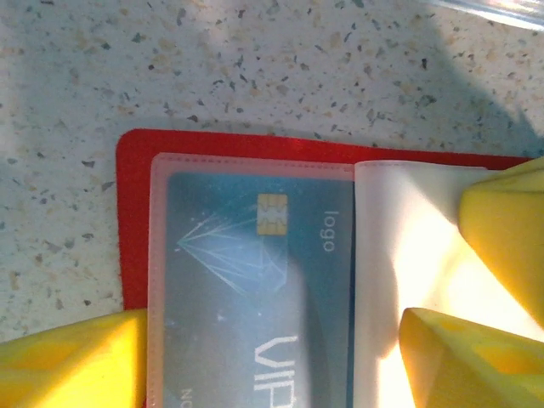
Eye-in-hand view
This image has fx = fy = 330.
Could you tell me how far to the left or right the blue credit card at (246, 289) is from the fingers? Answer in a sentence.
The arm's lateral step to align the jaws with the blue credit card at (246, 289) is 0.8 centimetres left.
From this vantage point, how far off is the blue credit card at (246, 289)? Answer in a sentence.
Measured from the camera, the blue credit card at (246, 289) is 9.2 centimetres away.
